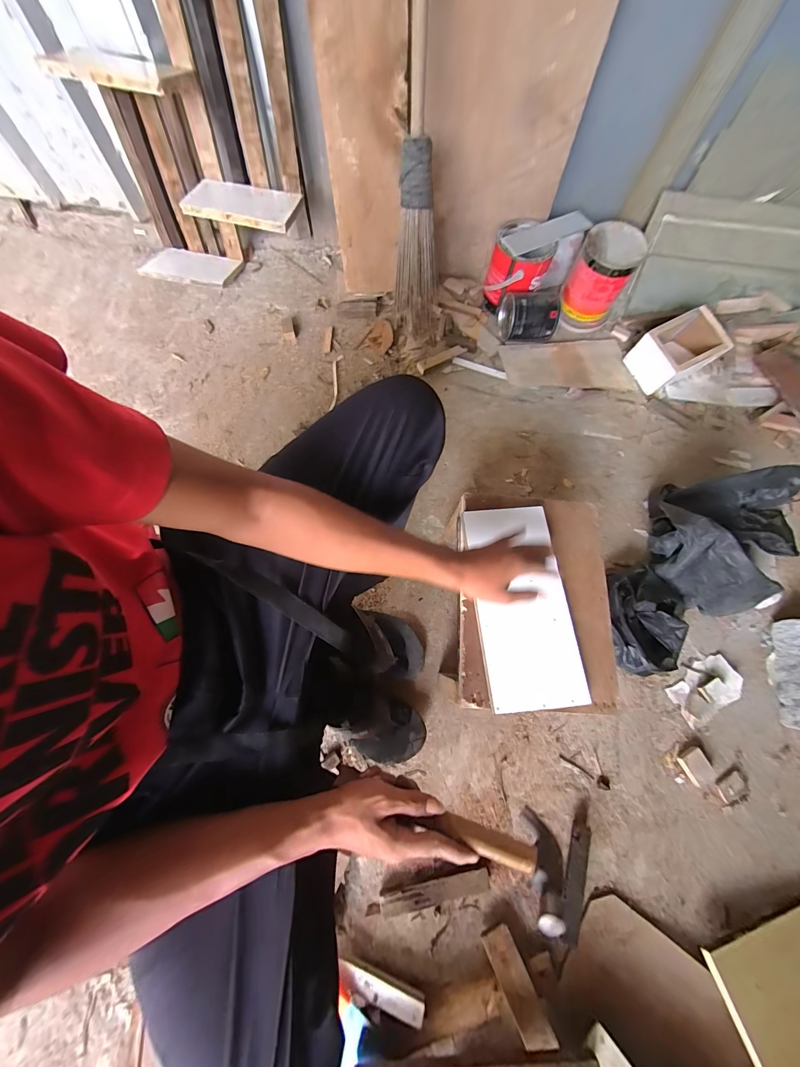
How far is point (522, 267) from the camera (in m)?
0.835
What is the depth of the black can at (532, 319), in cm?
88.2
